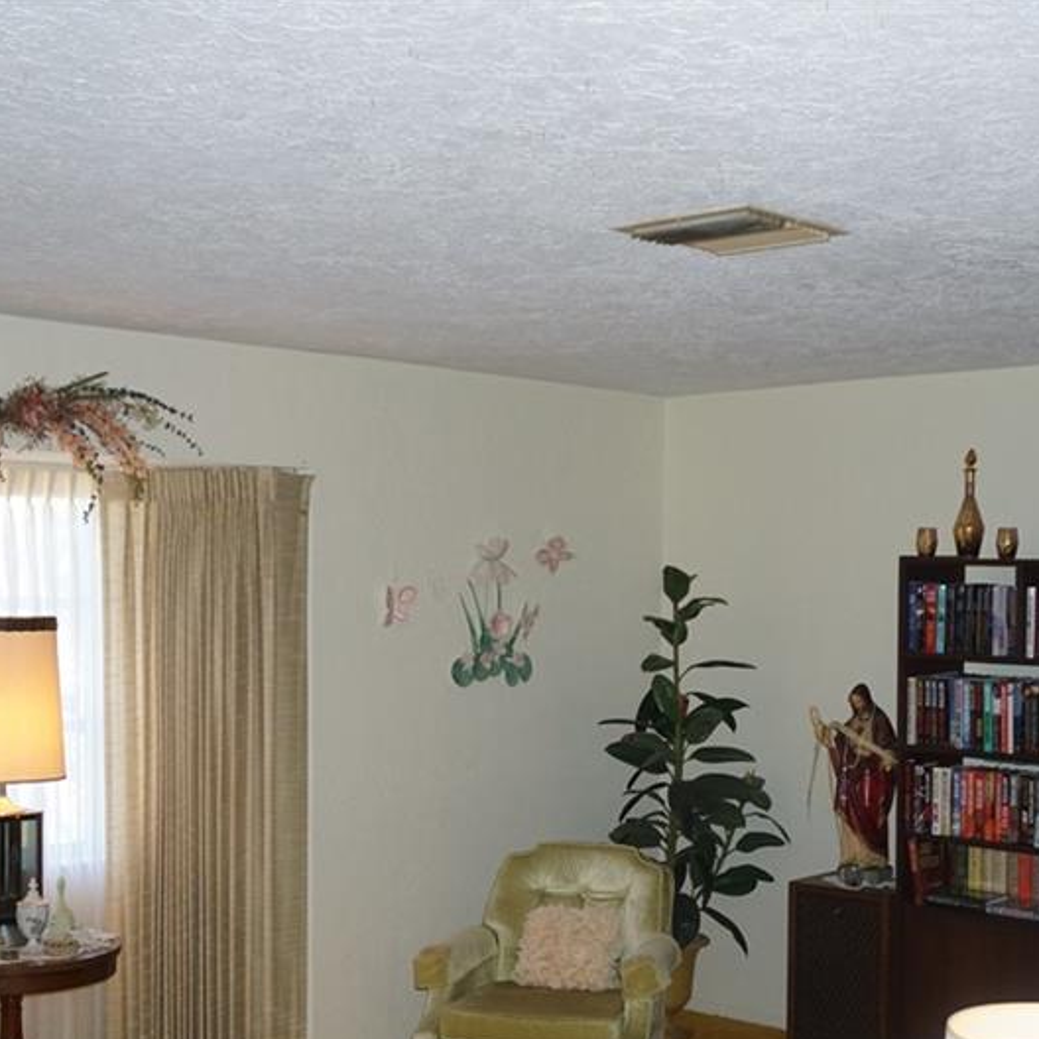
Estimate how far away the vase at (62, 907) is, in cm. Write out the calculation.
Endpoints: (65, 877), (52, 946)
Real size ≈ 19.9 cm
Size in pixels = √((65 − 52)² + (946 − 877)²) = 70 px
Focal length ≈ 1730 px
Depth = focal length × real size ÷ size in pixels = 1730 × 19.9 ÷ 70 = 491.8 cm
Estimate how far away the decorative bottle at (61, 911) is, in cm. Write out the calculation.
Endpoints: (64, 877), (52, 947)
Real size ≈ 20.1 cm
Size in pixels = √((64 − 52)² + (947 − 877)²) = 71 px
Depth = focal length × real size ÷ size in pixels = 1730 × 20.1 ÷ 71 = 489.8 cm
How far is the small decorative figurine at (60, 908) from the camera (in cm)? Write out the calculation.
Endpoints: (62, 876), (59, 949)
Real size ≈ 20.8 cm
Size in pixels = √((62 − 59)² + (949 − 876)²) = 73 px
Depth = focal length × real size ÷ size in pixels = 1730 × 20.8 ÷ 73 = 492.9 cm
